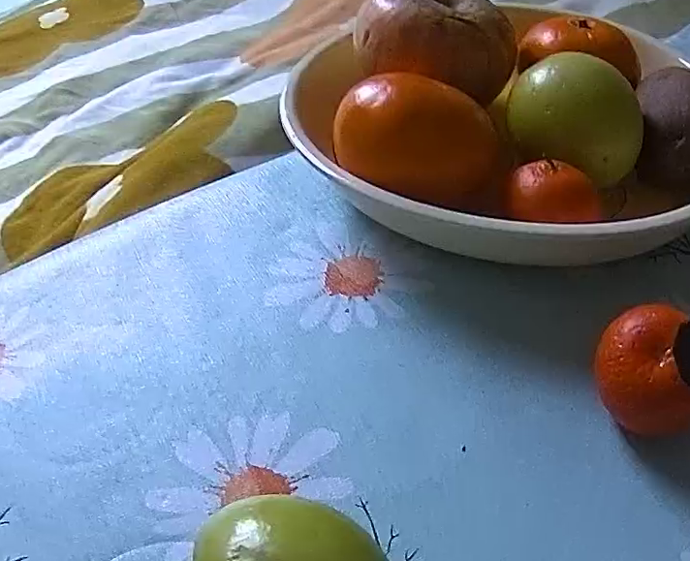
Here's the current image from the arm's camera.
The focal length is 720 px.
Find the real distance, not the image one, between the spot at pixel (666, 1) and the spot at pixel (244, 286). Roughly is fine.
~786 mm

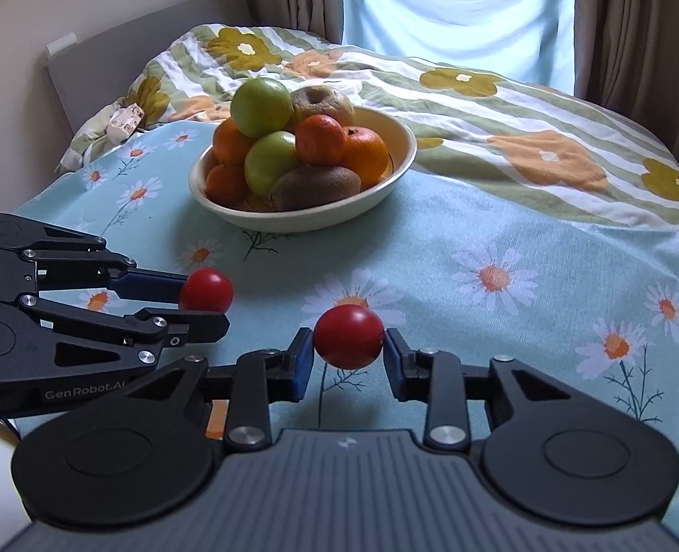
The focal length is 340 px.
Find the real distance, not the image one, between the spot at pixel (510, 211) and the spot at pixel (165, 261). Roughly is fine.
~283 mm

